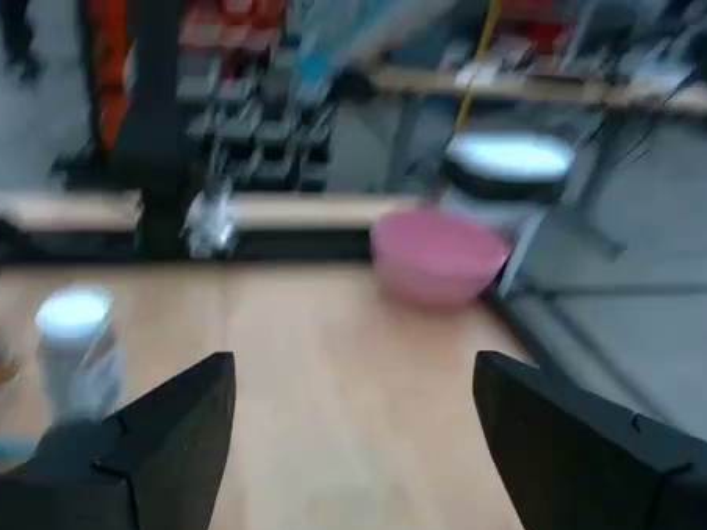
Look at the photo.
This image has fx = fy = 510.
Side offset from my fingertips to the white lid @ column 74, row 311? Tell me briefly. Answer: My estimate is 16.7 centimeters to the left.
How far forward must the end effector still travel before its fingertips draw even with the white lid @ column 74, row 311? Tell me briefly. Answer: About 21.8 centimeters, forward only.
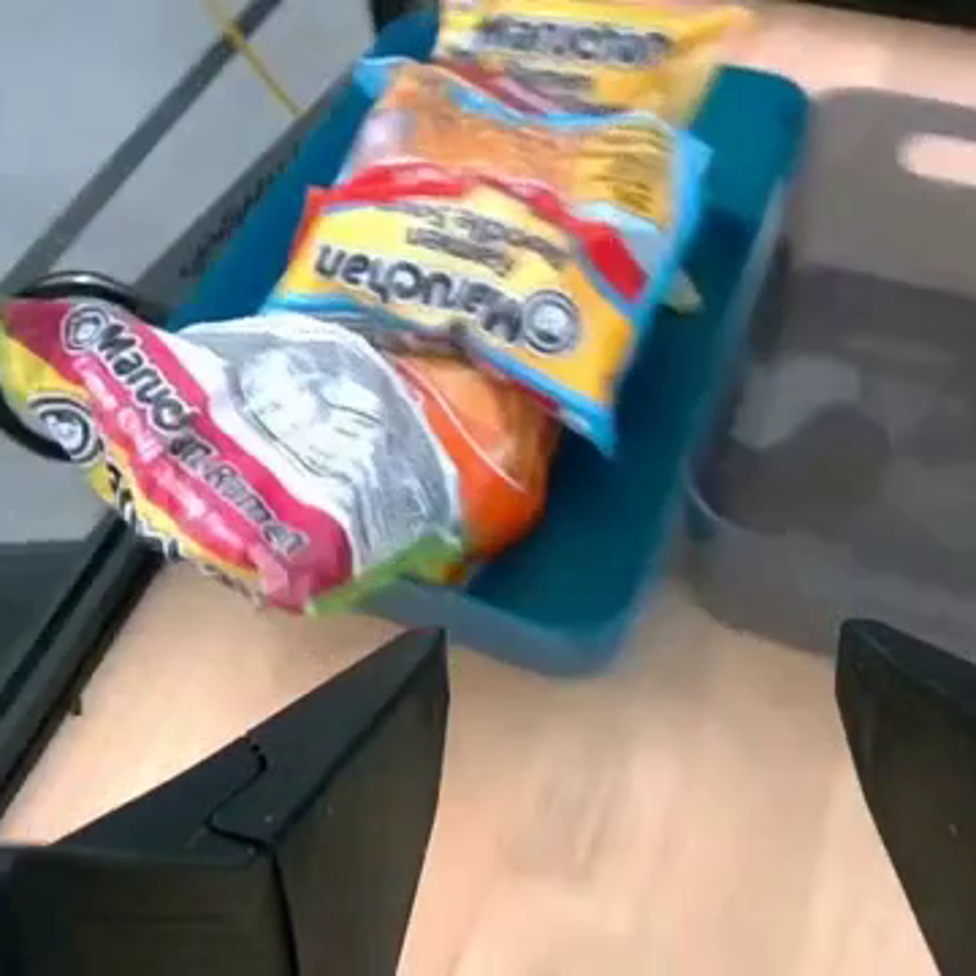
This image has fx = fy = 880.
How far forward must the end effector still travel before its fingertips draw even with the blue bin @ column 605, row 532? Tell me briefly. Answer: About 20.4 centimeters, forward only.
